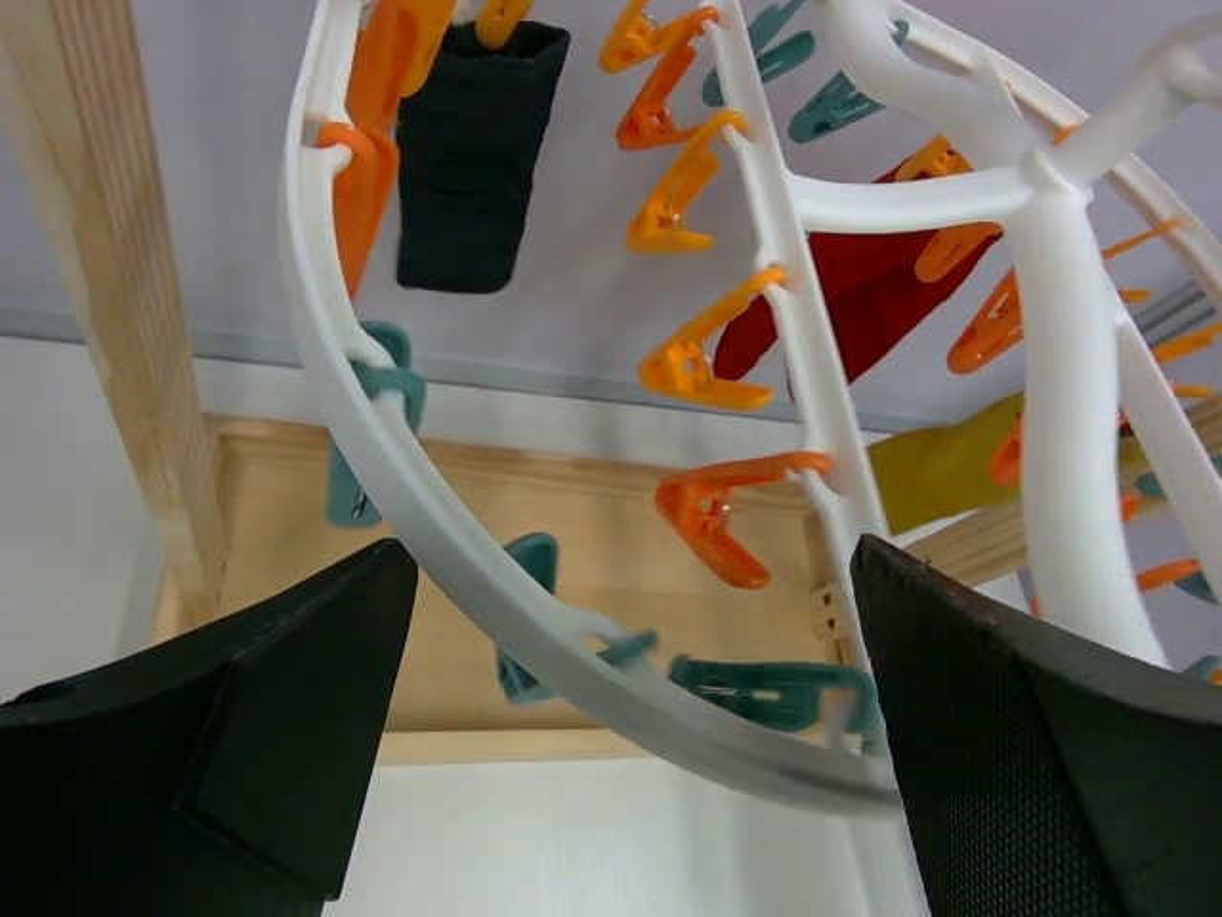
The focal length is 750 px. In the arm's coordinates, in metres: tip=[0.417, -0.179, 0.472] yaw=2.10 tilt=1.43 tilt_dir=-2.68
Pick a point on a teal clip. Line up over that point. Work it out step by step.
Teal clip: at (392, 381)
Spot straight below the gripper: (380, 804)
Gap right in the image ≈ -0.050 m
Gap up in the image ≈ 0.028 m
Image right, in the arm's axes = (cos(yaw), sin(yaw)) = (cos(2.10), sin(2.10)) = (-0.505, 0.863)
Image up, in the arm's axes = (-sin(yaw), cos(yaw)) = (-0.863, -0.505)
Move = gap right * image right + gap up * image up = -0.050 * (-0.505, 0.863) + 0.028 * (-0.863, -0.505) = (0.001, -0.057) m
Goal = tip + move = (0.417, -0.179) + (0.001, -0.057) = (0.418, -0.236) m
Distance to move = sqrt(0.001^2 + (-0.057)^2) = 0.057 m
Lined up already (within 0.02 m)? 0.057 >= 0.02, so no
